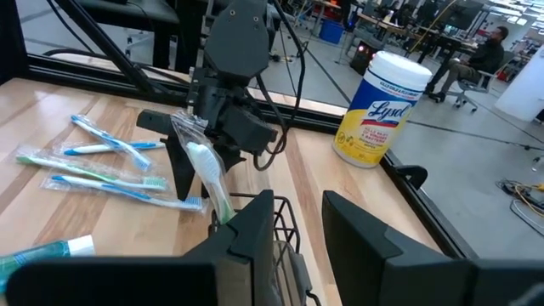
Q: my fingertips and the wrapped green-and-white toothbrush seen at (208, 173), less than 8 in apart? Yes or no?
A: Yes.
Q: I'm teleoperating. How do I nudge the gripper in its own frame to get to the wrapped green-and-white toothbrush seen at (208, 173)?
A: Left: 2.1 in / down: 0.8 in / forward: 2.8 in.
